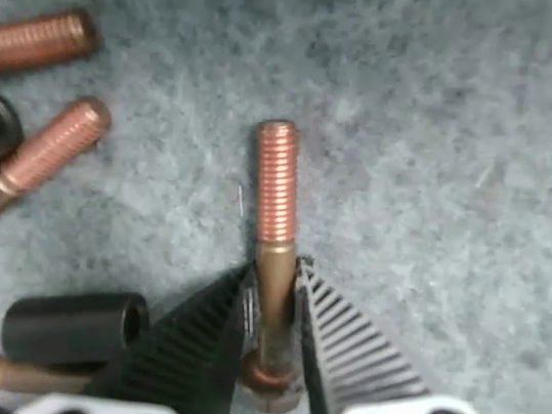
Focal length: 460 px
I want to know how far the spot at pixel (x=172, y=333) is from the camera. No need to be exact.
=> It's 4 inches away.
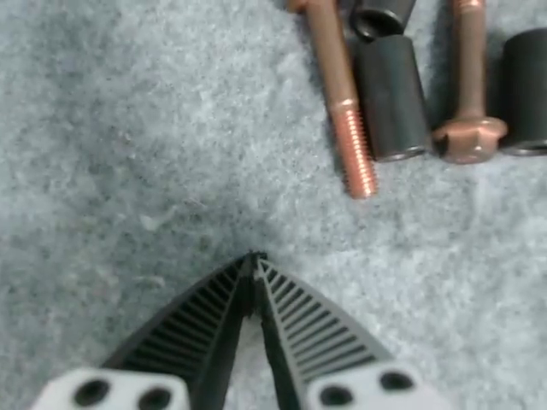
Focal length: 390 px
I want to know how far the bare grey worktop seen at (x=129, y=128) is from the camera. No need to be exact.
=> It's 5 inches away.
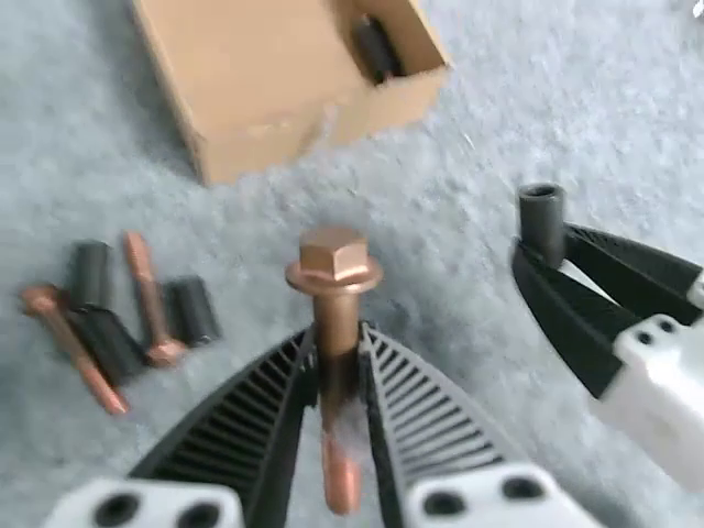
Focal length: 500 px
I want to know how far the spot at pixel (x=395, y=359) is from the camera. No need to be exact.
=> It's 4 inches away.
